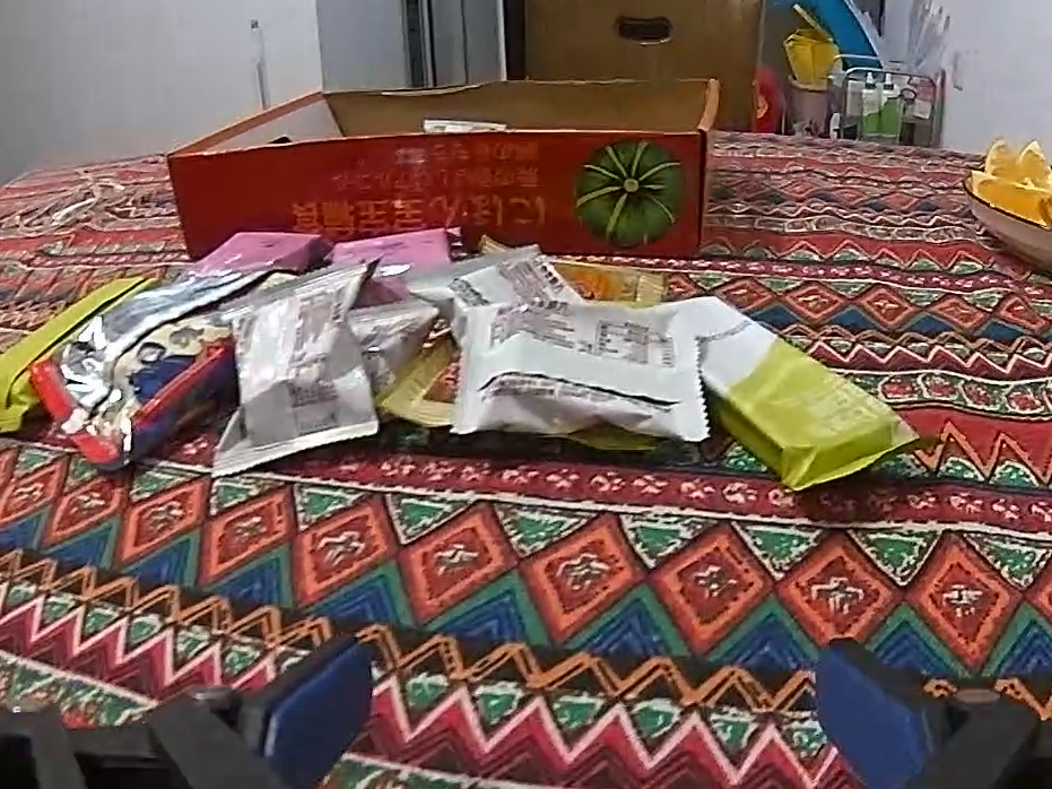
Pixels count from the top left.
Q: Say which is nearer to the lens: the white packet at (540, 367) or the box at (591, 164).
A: The closer one is the white packet.
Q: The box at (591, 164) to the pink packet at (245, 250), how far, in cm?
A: Best guess: 19.2 centimeters.
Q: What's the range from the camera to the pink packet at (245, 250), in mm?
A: Somewhere near 422 millimeters.
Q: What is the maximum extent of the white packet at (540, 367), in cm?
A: Approximately 8.0 centimeters.
